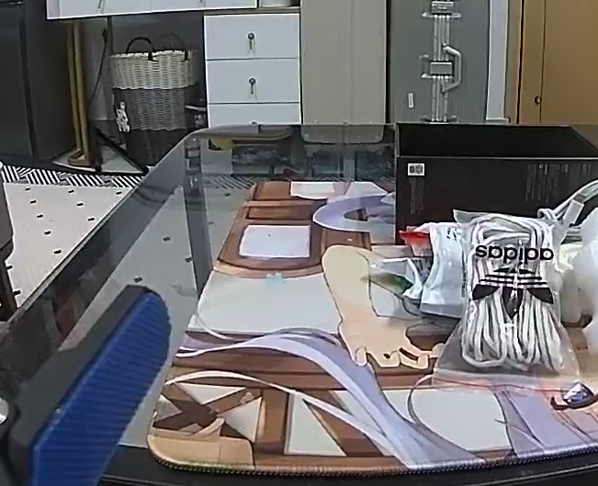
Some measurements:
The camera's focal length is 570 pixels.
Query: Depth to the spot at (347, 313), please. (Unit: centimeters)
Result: Roughly 36.1cm from the viewpoint.
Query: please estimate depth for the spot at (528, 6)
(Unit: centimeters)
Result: It's about 212.1cm away.
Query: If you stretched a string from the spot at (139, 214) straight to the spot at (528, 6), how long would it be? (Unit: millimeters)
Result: Around 2179mm, point to point.
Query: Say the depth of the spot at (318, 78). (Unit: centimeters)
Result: The camera is 189.0cm from the spot at (318, 78).
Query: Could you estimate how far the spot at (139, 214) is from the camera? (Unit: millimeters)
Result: I'd estimate 538mm.
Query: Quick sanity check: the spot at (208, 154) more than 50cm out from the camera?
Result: Yes.
